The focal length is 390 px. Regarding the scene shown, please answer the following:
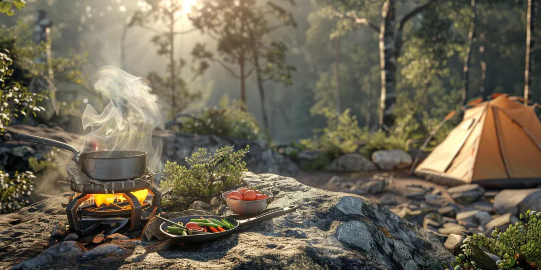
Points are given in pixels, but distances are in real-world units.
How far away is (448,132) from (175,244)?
1168 centimetres

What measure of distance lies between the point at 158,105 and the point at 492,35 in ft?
83.9

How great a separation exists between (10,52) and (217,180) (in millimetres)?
6300

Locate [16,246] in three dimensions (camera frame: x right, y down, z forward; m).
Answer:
(-1.98, 0.87, 3.01)

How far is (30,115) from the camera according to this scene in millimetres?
8859

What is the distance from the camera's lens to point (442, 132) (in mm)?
12414

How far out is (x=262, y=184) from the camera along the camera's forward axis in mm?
4457

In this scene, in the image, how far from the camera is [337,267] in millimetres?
2590

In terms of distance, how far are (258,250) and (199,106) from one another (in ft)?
113

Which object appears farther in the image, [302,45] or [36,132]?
[302,45]

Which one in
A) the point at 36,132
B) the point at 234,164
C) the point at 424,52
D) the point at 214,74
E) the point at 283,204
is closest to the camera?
the point at 283,204

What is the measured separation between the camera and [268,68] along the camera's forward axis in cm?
1936

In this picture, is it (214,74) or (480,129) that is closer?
(480,129)

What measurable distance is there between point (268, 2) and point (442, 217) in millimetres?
13899

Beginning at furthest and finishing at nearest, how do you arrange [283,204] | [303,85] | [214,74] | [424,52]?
[214,74] > [303,85] > [424,52] > [283,204]

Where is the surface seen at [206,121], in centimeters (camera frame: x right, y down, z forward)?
(-192, -41, 1153)

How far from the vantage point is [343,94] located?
3925 cm

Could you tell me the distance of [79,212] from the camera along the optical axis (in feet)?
11.9

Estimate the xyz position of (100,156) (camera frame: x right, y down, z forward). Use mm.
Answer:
(-1722, 214, 3922)

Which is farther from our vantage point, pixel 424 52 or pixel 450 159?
pixel 424 52

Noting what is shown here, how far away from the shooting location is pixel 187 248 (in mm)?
2955

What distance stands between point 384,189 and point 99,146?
22.1 ft

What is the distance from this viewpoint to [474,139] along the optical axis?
31.2 ft
